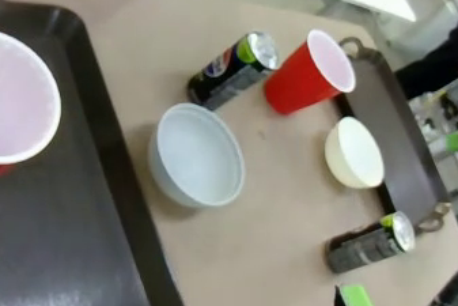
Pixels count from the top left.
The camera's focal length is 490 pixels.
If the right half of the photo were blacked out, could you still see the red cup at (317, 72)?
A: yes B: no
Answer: B
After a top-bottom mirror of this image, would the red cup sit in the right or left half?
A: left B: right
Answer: B
